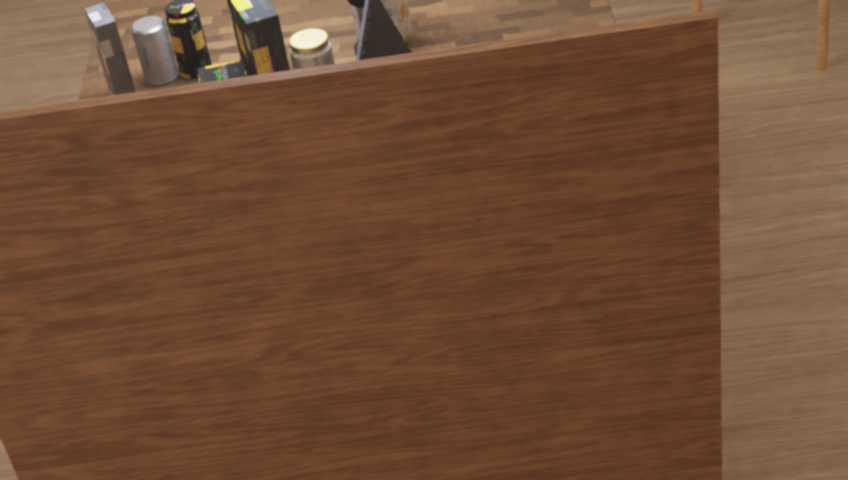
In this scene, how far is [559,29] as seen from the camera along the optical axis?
2.77 meters

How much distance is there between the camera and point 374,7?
2525 mm

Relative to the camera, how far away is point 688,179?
1.93 m

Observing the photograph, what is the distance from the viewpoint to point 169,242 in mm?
1942

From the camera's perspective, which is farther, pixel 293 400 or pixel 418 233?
pixel 293 400

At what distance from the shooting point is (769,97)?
3.72m

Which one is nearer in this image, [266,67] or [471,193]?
[471,193]

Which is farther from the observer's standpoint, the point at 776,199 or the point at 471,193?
the point at 776,199

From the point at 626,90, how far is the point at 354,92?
0.35 meters

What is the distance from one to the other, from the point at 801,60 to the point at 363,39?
181.5cm

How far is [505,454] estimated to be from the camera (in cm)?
221.5

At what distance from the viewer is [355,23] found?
280.8 cm

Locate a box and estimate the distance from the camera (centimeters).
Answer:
[110, 50], 266.2 centimeters

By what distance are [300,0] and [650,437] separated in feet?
4.21

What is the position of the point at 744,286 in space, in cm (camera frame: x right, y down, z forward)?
(69.7, 10.1, 314.2)

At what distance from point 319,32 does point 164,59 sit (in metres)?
0.34

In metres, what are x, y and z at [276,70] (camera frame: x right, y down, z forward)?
(-0.264, -0.304, 2.592)

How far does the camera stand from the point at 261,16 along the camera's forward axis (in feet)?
8.32
